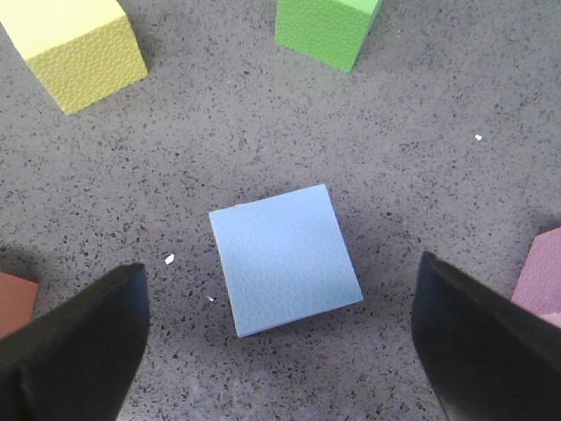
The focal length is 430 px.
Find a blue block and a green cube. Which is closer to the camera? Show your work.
Blue block: at (287, 267), depth ~ 20.0 cm
Green cube: at (326, 30), depth ~ 28.2 cm
Comparison: 20.0 < 28.2
Closer: blue block
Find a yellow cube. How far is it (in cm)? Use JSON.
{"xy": [76, 44], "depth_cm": 23.8}
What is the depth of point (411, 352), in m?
0.250
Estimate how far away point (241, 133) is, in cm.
28.9
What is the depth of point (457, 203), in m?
0.284
